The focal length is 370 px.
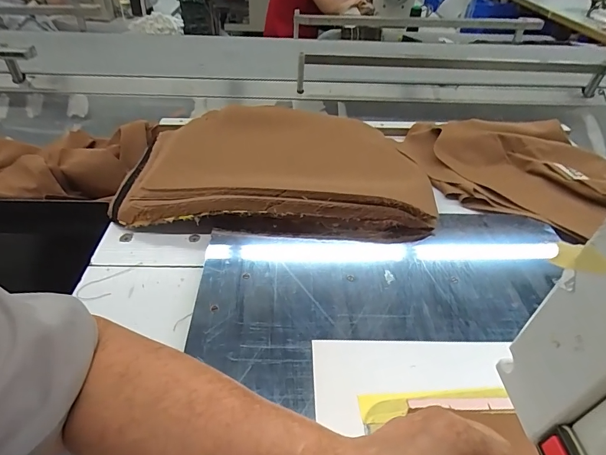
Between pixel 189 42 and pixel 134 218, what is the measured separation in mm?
916

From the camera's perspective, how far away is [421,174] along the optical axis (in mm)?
586

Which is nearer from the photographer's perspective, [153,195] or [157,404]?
[157,404]

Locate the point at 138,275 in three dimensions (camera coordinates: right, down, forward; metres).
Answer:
(-0.199, 0.058, 0.439)

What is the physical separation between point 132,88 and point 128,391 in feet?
2.663

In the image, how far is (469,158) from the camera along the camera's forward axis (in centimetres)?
64.3

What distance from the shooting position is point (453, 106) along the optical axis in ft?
3.303

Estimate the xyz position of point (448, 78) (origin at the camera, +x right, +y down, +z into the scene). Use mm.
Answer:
(373, -383, 975)

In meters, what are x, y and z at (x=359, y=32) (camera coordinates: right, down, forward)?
(0.232, -0.806, 1.555)

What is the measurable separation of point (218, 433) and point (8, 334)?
14.4 centimetres

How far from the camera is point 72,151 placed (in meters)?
0.710

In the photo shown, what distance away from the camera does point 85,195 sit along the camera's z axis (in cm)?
69.2

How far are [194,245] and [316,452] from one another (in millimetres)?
320

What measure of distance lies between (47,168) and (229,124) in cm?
35.6

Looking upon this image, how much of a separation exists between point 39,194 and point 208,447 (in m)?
0.628

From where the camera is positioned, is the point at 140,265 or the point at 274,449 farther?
the point at 140,265

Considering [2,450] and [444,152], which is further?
[444,152]

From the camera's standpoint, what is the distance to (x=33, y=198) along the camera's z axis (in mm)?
655

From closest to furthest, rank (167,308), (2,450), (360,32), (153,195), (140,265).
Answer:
(2,450), (167,308), (140,265), (153,195), (360,32)

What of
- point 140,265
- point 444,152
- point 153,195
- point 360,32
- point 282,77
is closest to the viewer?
point 140,265

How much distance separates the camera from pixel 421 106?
0.996m

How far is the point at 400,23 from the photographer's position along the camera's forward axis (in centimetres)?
157.7

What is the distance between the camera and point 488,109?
1017 mm
